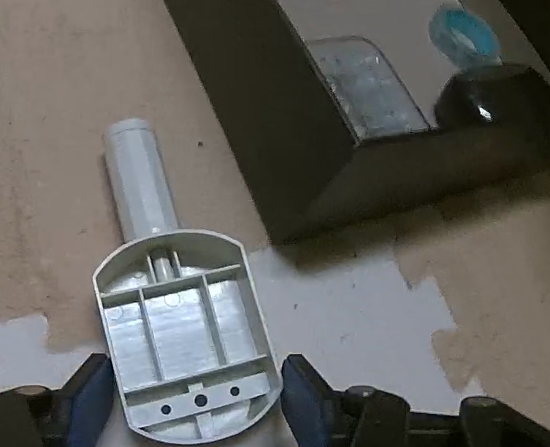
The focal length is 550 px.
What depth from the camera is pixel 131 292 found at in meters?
0.151

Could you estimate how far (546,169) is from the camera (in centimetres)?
27.2

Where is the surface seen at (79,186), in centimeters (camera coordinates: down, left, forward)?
(-1.4, 7.0, 18.7)

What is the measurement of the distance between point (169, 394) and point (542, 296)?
182 mm

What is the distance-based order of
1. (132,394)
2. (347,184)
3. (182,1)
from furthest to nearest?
1. (182,1)
2. (347,184)
3. (132,394)

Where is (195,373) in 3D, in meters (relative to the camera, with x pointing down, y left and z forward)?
(0.041, 0.021, 0.145)

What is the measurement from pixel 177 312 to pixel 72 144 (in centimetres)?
8.3

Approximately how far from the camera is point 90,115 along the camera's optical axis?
20.1cm

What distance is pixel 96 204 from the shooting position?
18.6 centimetres

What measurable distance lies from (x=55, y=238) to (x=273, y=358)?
8.5 centimetres

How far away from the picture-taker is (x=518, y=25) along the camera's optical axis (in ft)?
0.929

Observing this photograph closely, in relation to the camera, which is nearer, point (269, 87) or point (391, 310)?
point (269, 87)

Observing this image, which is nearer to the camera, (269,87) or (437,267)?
(269,87)

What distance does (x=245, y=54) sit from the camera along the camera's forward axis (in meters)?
0.183

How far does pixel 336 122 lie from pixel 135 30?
125 millimetres

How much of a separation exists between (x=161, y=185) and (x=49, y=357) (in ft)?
0.218

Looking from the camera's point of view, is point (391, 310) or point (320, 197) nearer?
point (320, 197)

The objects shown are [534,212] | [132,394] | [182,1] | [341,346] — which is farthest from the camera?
[534,212]

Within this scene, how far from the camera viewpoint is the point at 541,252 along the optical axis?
0.813ft

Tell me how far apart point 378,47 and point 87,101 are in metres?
0.149

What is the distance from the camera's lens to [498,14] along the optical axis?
293mm

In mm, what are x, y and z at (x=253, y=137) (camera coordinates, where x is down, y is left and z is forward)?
(-30, 7, 192)

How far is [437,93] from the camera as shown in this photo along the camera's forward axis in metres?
0.265
